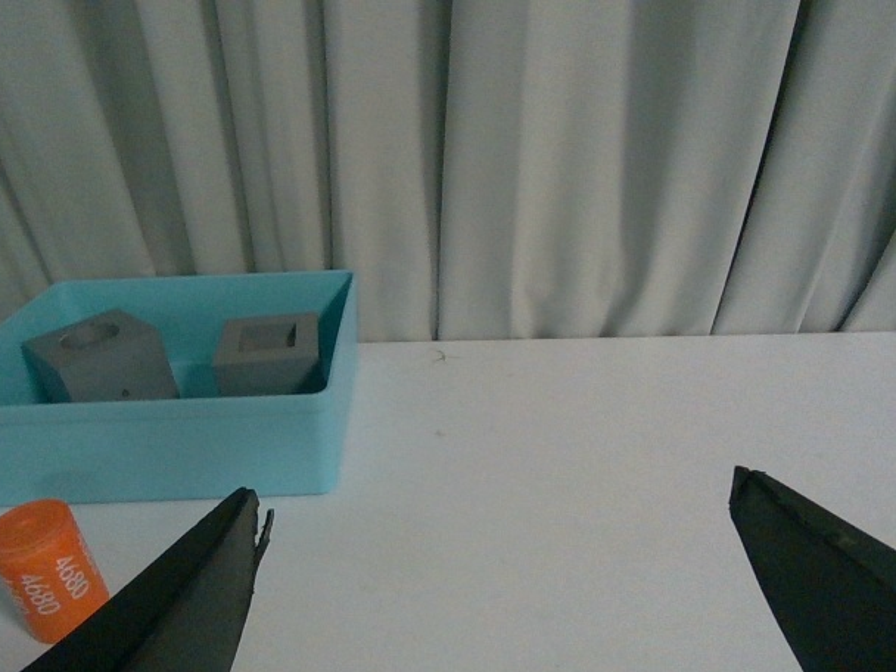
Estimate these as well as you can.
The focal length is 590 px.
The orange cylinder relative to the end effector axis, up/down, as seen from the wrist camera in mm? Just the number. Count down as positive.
189

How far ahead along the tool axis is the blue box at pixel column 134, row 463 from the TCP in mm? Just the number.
269

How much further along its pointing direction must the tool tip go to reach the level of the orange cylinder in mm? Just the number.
156

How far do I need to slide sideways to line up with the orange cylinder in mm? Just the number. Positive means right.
-230

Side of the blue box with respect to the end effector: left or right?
left

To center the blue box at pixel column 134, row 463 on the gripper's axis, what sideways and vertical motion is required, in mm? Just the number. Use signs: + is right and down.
-231, 221

